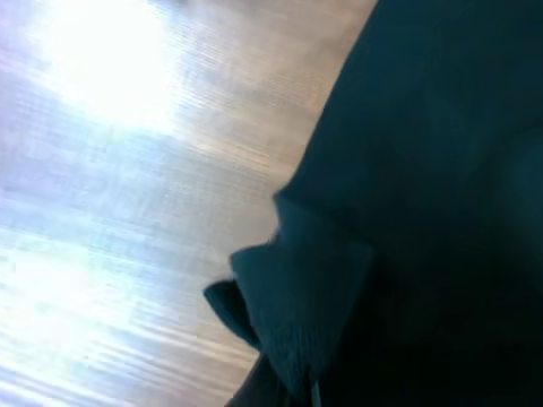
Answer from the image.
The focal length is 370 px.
Point (231, 91) appears at a camera distance of 10.3in.
Point (260, 54) and point (231, 91) are 1.3in apart.
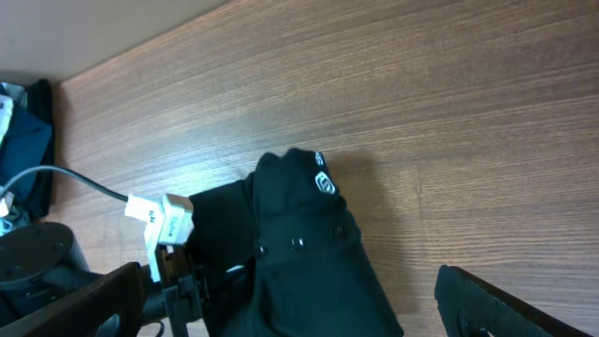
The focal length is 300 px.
The clothes at (309, 253) appears at a camera distance of 9.3in.
The clothes at (309, 253) and point (94, 97) are 20.7in apart.
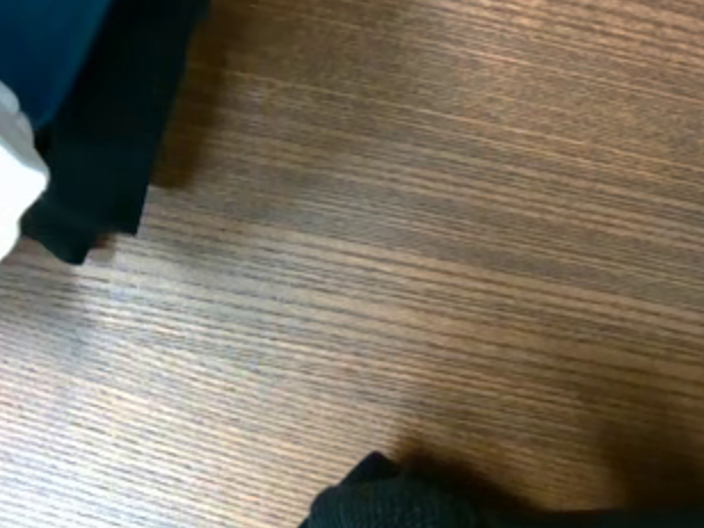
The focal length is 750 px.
Point (243, 88) appears at a camera distance of 7.3in.
Point (122, 485) and point (396, 291) are 3.6in apart.
